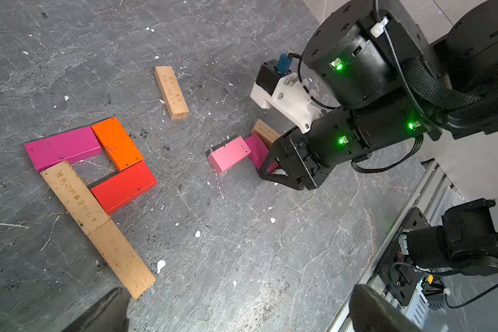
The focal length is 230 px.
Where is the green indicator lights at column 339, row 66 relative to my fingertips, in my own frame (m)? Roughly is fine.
Should be 0.08 m right, 0.08 m up and 0.14 m forward.

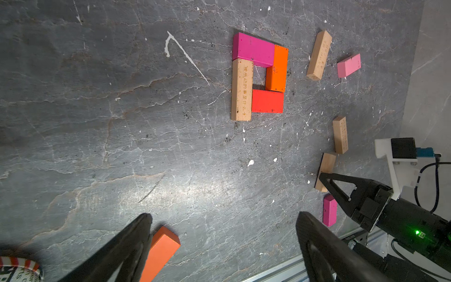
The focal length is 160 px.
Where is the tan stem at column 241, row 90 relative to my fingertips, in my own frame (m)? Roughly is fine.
Should be 0.02 m right, 0.04 m up and 0.15 m forward.

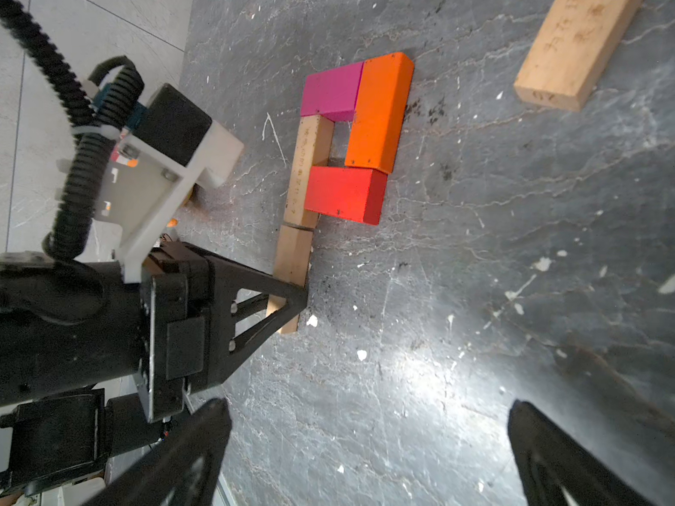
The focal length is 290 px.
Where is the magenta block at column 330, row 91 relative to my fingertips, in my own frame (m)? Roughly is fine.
Should be 0.03 m left, 0.09 m up and 0.16 m forward.

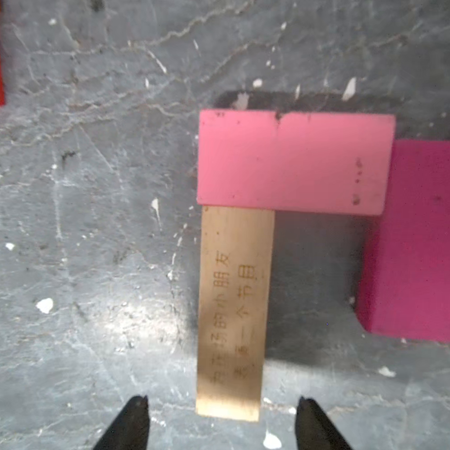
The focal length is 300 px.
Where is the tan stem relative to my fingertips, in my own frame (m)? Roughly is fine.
Should be 0.00 m right, 0.02 m up and 0.02 m forward.

